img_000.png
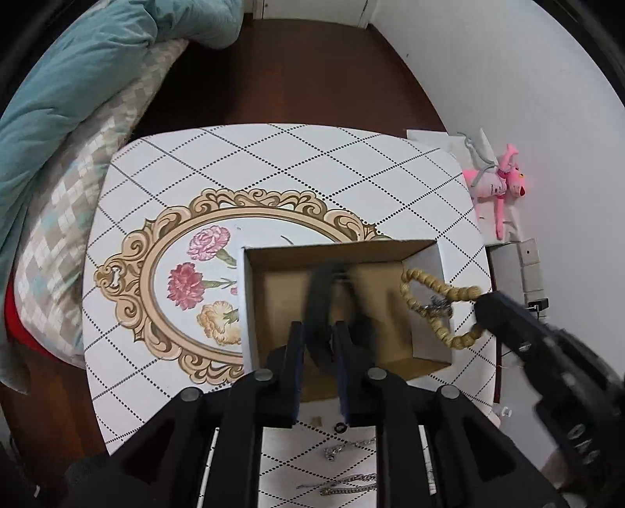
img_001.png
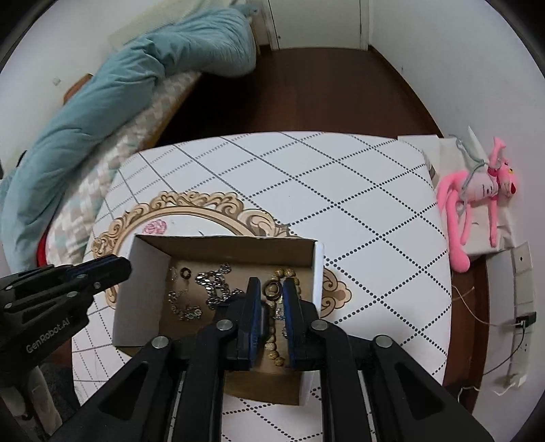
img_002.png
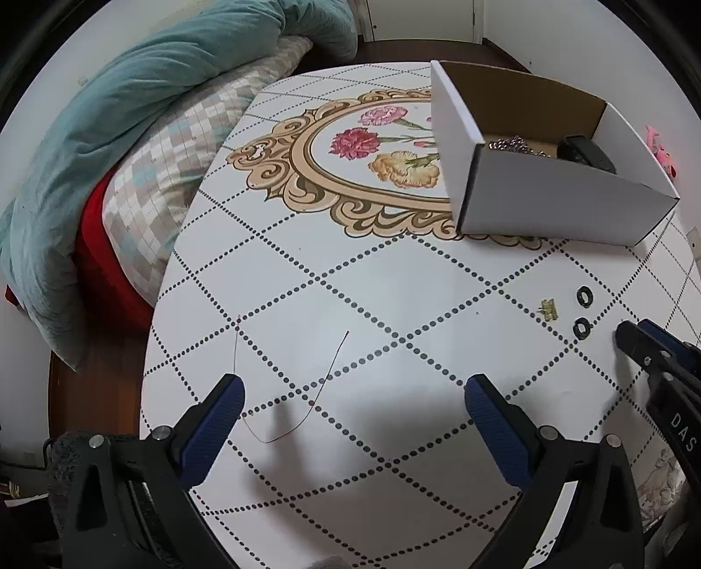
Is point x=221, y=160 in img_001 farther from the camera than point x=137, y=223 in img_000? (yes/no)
Yes

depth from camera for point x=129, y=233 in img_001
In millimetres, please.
276

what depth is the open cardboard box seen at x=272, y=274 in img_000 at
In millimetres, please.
243

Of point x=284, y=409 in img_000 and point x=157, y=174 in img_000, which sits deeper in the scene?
point x=157, y=174 in img_000

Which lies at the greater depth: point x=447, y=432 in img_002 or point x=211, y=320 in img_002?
point x=211, y=320 in img_002

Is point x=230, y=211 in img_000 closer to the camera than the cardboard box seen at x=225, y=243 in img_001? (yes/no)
No

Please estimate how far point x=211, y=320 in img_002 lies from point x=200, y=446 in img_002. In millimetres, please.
117

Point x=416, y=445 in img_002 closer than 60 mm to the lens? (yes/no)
No

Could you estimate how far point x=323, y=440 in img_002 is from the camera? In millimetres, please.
130

